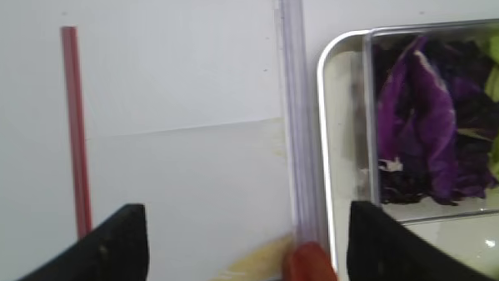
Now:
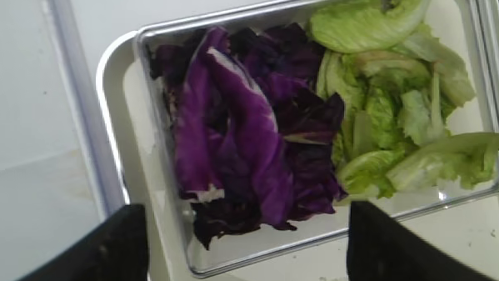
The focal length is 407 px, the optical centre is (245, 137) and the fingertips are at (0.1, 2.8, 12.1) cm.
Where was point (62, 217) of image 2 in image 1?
[261, 168]
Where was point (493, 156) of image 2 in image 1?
out of view
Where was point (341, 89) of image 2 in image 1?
out of view
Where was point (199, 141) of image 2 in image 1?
[390, 122]
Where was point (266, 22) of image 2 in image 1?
[449, 36]
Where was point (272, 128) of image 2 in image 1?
[451, 120]
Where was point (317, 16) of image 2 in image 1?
[496, 37]
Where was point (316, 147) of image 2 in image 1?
[482, 141]
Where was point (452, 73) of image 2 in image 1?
out of view
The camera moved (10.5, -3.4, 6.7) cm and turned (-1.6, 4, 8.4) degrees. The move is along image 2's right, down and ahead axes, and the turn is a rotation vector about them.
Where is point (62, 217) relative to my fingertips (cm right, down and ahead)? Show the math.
Match in image 1: (261, 168)
Lens distortion: small
Without the rotation = (261, 168) rotated by (1.6, -4, -8.4) degrees = (236, 156)
Disparity in x = 236 − 62 = 174 px
Pixels from centre = 236 − 245 = -9 px
Depth = (focal length × move right − pixels from centre × move ahead) / disparity = (407 × 10.5 − (-9) × 6.7) / 174 = (4273.5 − (-60.3)) / 174 = 4333.8 / 174 = 24.9 cm
Right of the camera = (x − centre x) × depth / focal length = (62 − 245) × 24.9 / 407 = -11.2 cm
Down from the camera = (y − centre y) × depth / focal length = (217 − 137) × 24.9 / 407 = 4.9 cm
From the fingertips = (right, down, depth) − fingertips = (-11.2, 4.9, 24.9) − (0.1, 2.8, 12.1) = (-11.3, 2.1, 12.8) cm
Between the fingers? no
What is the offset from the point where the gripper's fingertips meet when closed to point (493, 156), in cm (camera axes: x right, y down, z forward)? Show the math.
Match in image 1: out of view, so can't triangulate
Depth by eye ≈ 21.6 cm
Right of the camera ≈ 13.0 cm
Down from the camera ≈ 1.0 cm
From the fingertips = (right, down, depth) − fingertips = (13.0, 1.0, 21.6) − (0.1, 2.8, 12.1) = (12.9, -1.8, 9.5) cm
Between the fingers? no
